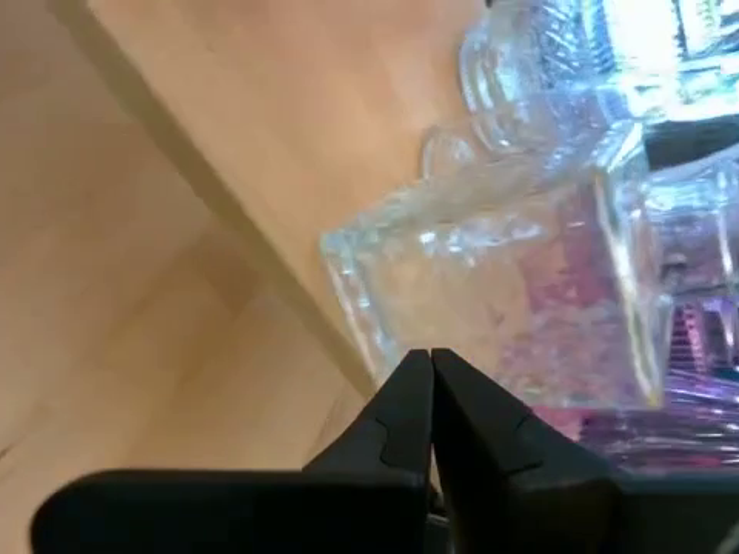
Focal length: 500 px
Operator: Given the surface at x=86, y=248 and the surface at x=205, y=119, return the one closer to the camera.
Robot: The surface at x=205, y=119
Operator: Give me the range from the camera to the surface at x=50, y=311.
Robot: 20.5 cm
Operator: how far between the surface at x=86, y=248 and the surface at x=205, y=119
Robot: 15.0 cm
